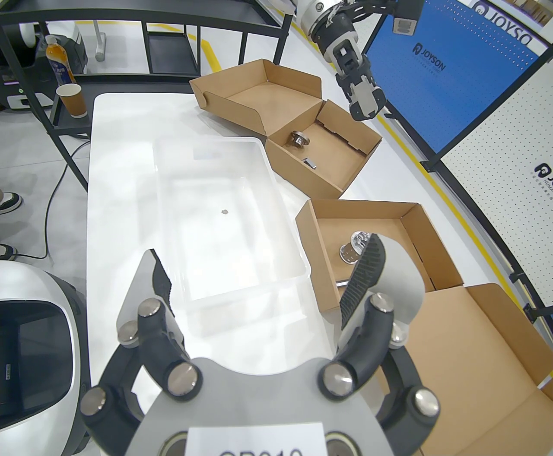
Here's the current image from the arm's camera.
* **the point at x=468, y=55-the blue panel seen at x=432, y=86 closer to camera:** The point at x=468, y=55.
* **closest to lens, the point at x=334, y=254 or the point at x=296, y=42:** The point at x=334, y=254.
* **camera depth of the desk seen at x=112, y=172:** 0.38 meters.
* **the point at x=229, y=51 observed depth:** 1.95 meters.
* **range to the point at x=112, y=209:** 0.35 meters.
